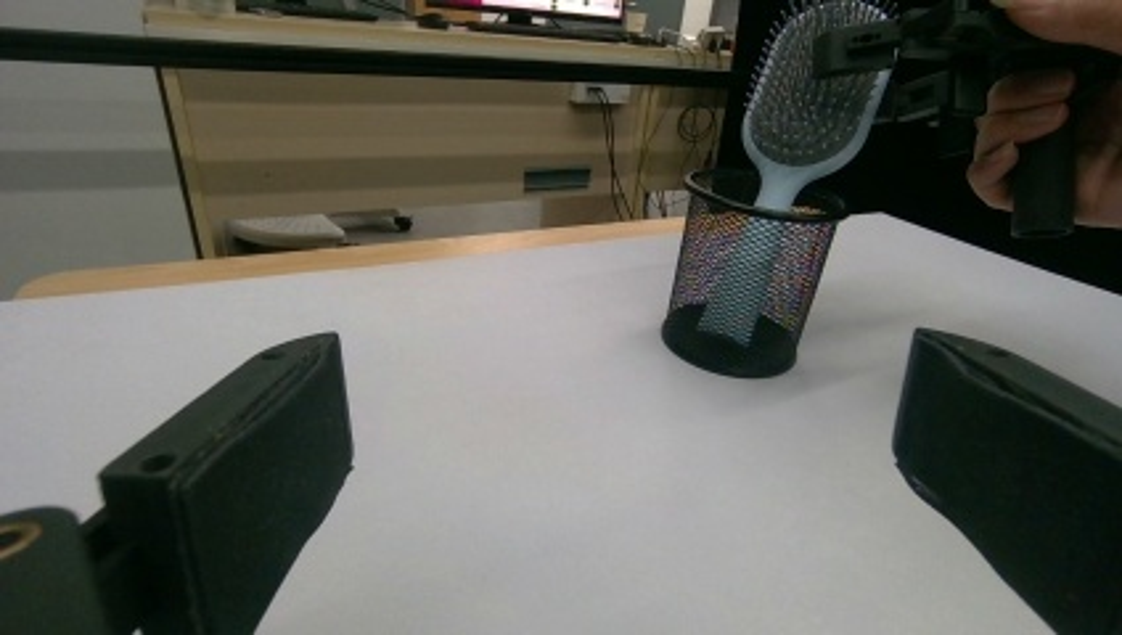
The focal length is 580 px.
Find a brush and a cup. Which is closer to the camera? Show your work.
Brush: at (808, 117), depth: about 32.1 cm
Cup: at (752, 252), depth: about 29.1 cm
Compare the depths: 29.1 < 32.1
Answer: cup
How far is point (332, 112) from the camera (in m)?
1.29
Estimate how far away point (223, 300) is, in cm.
35.1
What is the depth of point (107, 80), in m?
1.06
